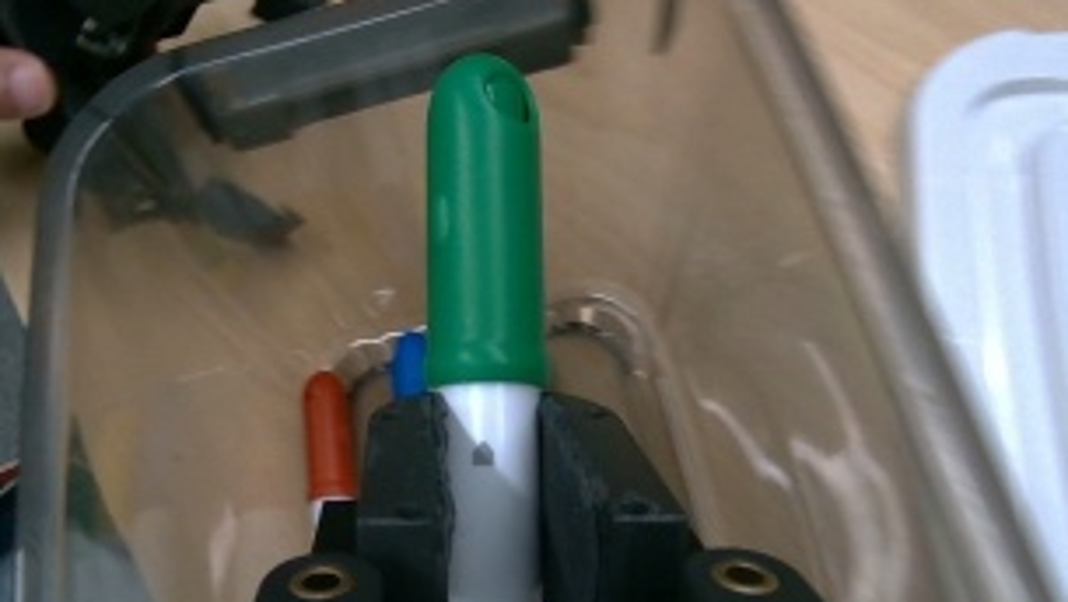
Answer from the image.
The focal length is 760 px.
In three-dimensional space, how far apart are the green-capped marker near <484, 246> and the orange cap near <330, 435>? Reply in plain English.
Looks like 161 millimetres.

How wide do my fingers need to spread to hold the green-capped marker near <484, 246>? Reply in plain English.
Just about 17 millimetres.

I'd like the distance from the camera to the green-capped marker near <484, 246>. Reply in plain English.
It's roughly 107 millimetres from the lens.

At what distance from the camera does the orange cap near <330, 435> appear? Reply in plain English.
The camera is 259 millimetres from the orange cap near <330, 435>.

